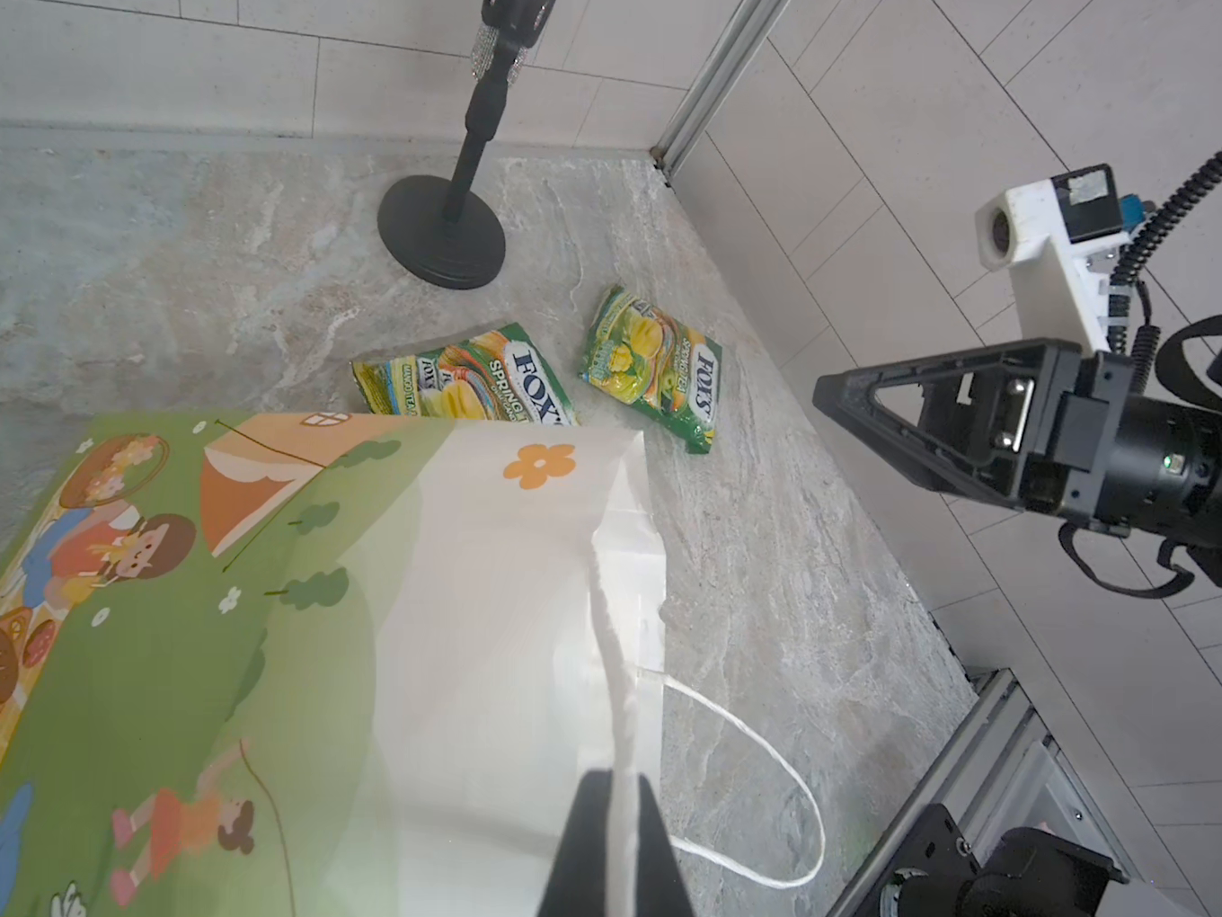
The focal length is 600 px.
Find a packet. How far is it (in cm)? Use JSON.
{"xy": [649, 361], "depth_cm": 58.6}
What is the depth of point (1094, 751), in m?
0.64
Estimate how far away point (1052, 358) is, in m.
0.24
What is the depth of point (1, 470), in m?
0.32
